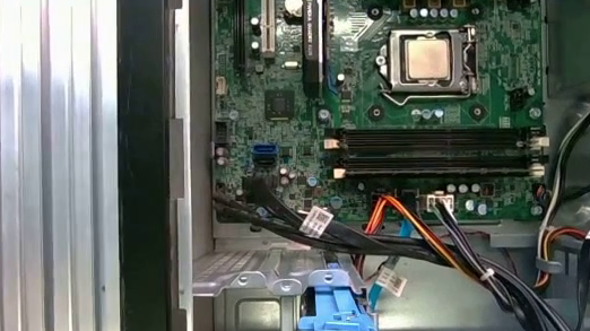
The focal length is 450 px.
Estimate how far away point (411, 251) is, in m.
0.282
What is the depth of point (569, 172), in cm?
34.1
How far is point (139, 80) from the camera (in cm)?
17.3
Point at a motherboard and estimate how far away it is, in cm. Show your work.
Pixel: (380, 69)
Edge pixels: (215, 69), (543, 69)
Apparent size = 543 - 215 = 328 px
True size ≈ 24.6 cm
Distance = focal length * true size / apparent size = 450 * 24.6 / 328 = 33.8 cm
